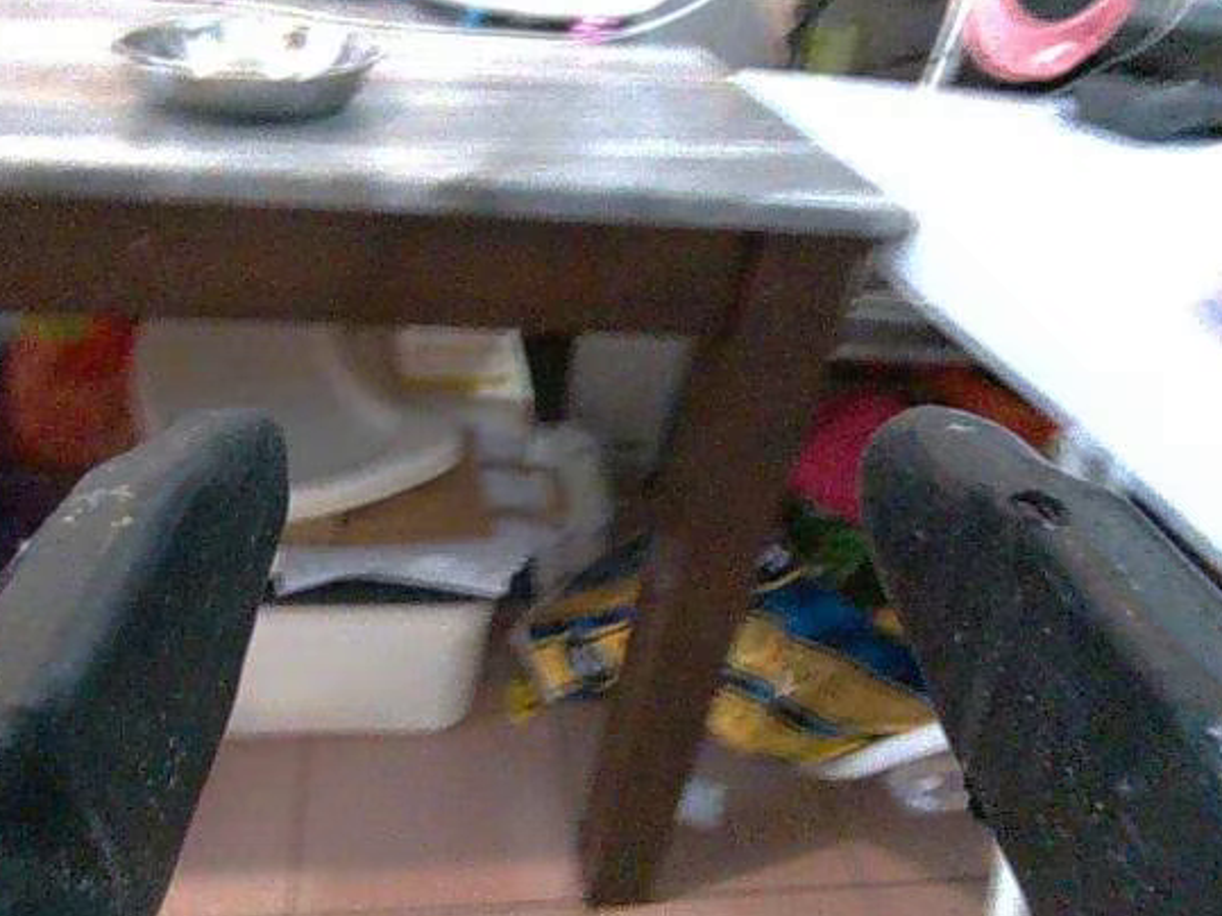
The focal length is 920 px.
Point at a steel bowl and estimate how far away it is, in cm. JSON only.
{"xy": [316, 78], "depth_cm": 45.1}
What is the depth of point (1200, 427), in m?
0.302
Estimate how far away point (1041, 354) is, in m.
0.374
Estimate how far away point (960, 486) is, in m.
0.083
